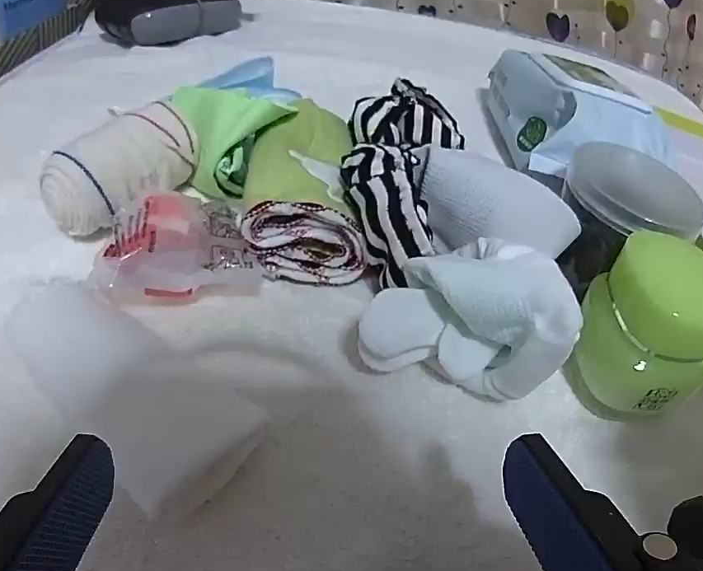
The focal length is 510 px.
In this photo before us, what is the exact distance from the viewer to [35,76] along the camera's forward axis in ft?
1.235

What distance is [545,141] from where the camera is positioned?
0.816 feet

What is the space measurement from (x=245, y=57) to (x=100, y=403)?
35.8 centimetres

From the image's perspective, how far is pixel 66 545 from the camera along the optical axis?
0.244 ft

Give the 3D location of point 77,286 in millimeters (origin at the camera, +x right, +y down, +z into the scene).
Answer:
(-104, 0, 174)

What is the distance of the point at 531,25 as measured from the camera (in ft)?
2.298

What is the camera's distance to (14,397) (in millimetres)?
155

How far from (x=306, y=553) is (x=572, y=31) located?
81.7 centimetres

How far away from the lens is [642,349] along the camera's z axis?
154 millimetres

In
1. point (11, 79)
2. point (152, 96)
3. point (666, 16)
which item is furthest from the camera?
point (666, 16)

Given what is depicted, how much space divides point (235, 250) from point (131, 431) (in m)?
0.089

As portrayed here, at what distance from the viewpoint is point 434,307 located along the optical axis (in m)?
0.172

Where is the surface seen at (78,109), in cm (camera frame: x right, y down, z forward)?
(-20.1, -13.4, 32.4)

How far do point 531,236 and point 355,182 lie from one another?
0.073 m

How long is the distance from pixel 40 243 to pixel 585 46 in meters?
0.825

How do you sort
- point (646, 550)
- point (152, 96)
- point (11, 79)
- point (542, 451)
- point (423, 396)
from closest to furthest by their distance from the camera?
point (646, 550) < point (542, 451) < point (423, 396) < point (152, 96) < point (11, 79)

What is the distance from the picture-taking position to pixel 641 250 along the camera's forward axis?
160 millimetres

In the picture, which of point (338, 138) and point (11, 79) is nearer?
point (338, 138)

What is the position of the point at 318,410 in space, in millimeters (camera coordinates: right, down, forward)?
(-11, 43, 170)

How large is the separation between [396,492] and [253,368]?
0.068 metres

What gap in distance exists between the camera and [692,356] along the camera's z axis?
14.7 cm

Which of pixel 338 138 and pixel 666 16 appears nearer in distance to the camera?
pixel 338 138

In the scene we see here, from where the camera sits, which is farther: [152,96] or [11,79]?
[11,79]
